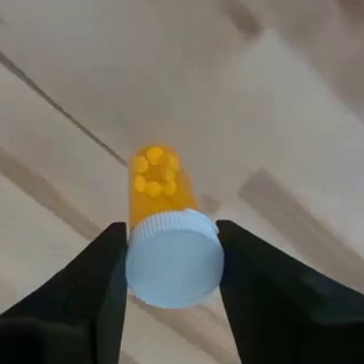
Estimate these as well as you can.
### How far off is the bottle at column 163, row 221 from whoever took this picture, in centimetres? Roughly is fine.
9 cm

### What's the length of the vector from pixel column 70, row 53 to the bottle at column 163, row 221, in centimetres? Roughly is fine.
11 cm

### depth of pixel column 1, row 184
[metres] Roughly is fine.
0.18 m

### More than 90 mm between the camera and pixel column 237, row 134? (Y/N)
Y

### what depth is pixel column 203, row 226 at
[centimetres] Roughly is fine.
10 cm

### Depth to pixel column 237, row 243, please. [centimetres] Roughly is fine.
9 cm

